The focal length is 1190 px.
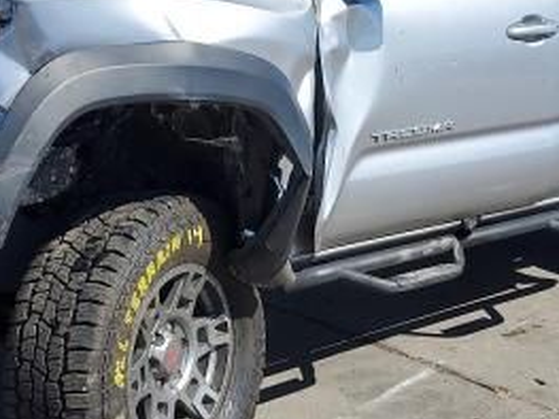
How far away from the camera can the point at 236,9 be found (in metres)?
3.39

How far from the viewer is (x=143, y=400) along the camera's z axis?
341cm

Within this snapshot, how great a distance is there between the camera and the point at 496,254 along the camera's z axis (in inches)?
255

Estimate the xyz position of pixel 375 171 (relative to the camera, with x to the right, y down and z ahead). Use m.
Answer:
(0.31, -0.13, 3.92)

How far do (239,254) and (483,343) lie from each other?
6.21ft

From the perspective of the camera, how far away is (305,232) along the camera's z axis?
3819 millimetres

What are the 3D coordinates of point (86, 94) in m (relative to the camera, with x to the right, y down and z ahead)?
(-0.48, -0.29, 2.95)

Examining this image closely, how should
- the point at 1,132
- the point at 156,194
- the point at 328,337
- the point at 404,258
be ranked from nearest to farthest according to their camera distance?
the point at 1,132
the point at 156,194
the point at 404,258
the point at 328,337

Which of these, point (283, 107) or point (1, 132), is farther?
point (283, 107)

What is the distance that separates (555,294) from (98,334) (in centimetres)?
336

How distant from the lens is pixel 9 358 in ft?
10.2

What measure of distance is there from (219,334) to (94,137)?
2.42 ft

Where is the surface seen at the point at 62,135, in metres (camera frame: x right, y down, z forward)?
(-0.58, -0.20, 3.18)

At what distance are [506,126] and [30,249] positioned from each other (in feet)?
6.22

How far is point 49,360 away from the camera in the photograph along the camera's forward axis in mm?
3056

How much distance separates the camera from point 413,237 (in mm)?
4293

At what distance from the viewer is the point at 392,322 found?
17.4 ft

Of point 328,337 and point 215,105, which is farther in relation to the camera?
point 328,337

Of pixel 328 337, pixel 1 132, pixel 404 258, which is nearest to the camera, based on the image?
pixel 1 132

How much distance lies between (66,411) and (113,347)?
0.65ft

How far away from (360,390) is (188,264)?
141 cm

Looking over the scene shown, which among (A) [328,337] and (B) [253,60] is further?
(A) [328,337]

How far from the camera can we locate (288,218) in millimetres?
3553
